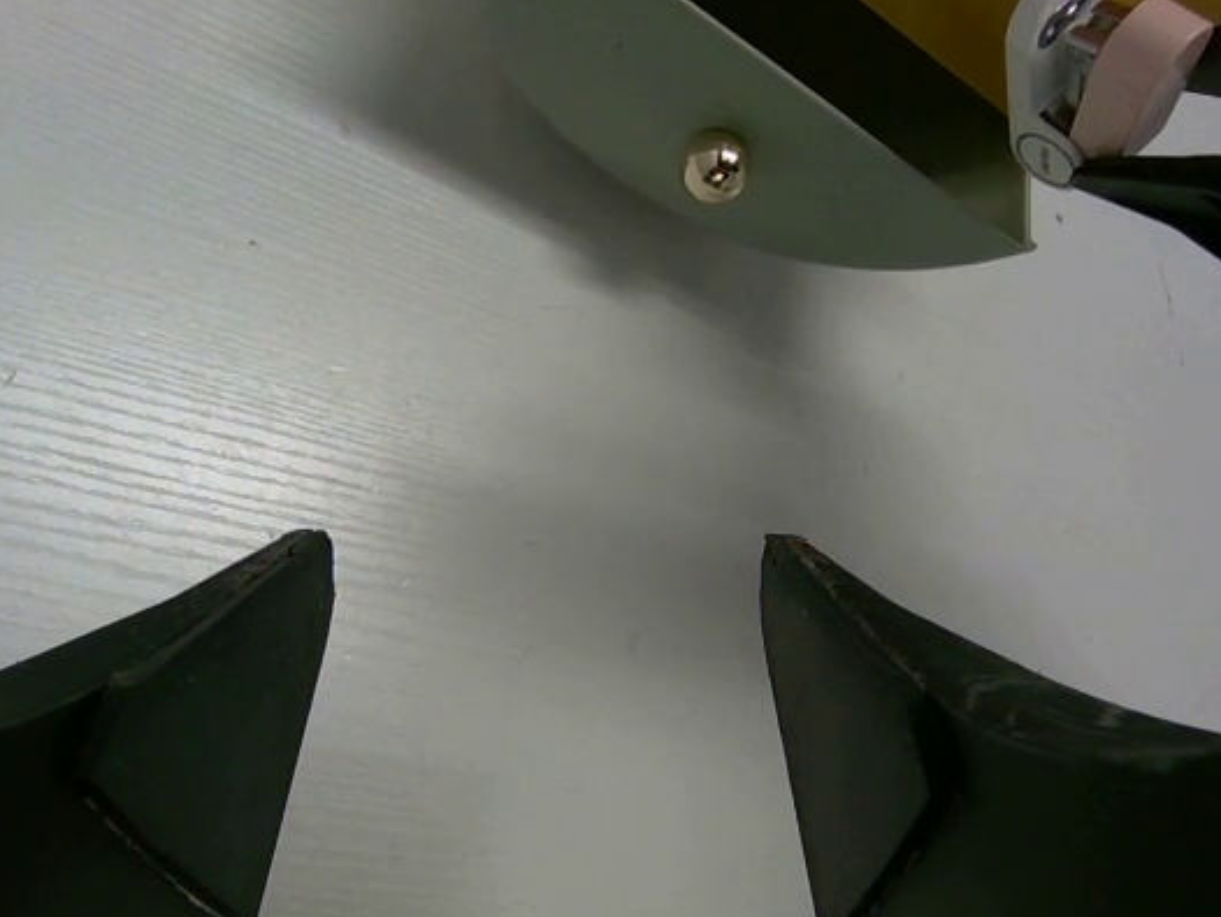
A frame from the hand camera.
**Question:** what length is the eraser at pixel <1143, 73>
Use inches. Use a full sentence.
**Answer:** The estimate for the length of the eraser at pixel <1143, 73> is 1.6 inches.

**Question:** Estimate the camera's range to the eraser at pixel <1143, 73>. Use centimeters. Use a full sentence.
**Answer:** From the lens, the eraser at pixel <1143, 73> is about 22.0 centimeters away.

